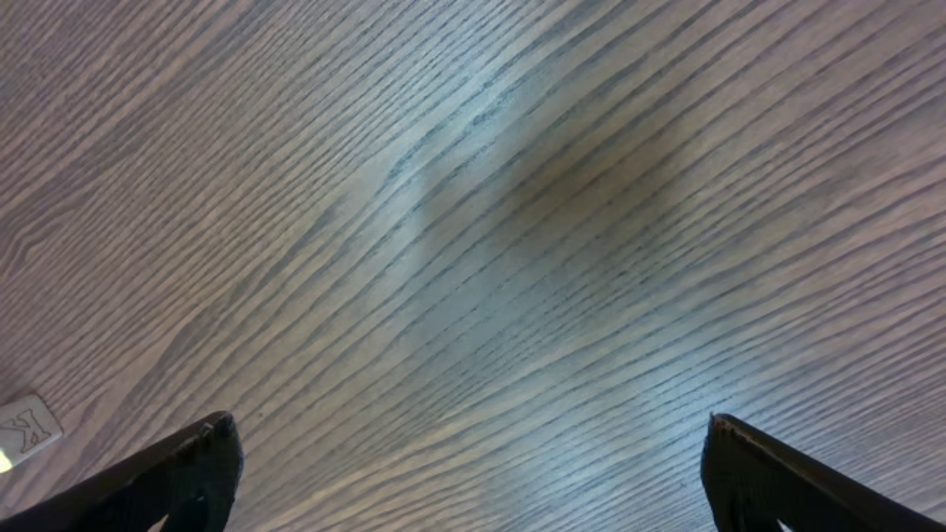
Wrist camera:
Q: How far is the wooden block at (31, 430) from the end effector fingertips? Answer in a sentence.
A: Right now, the wooden block at (31, 430) is 31.1 cm from the gripper tips.
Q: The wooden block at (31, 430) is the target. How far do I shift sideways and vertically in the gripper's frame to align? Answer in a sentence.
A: The alignment correction needed for the wooden block at (31, 430) in the end effector's frame is 25.0 cm to the left and 12.8 cm down.
